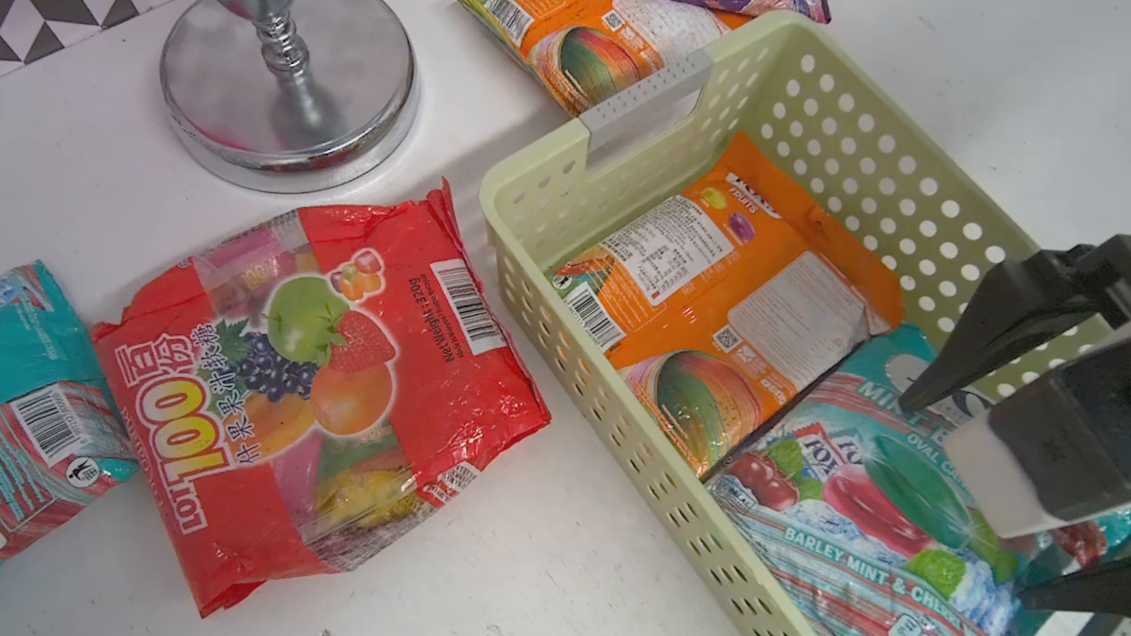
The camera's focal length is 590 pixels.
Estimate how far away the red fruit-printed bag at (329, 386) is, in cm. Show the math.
True size ≈ 15.8 cm
Opposite edges: (143, 466), (493, 316)
Apparent size = √((493 − 143)² + (466 − 316)²) = 381 px
Depth = focal length × true size ÷ apparent size = 590 × 15.8 ÷ 381 = 24.5 cm
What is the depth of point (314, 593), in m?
0.276
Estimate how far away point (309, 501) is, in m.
0.241
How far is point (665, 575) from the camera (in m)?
0.291
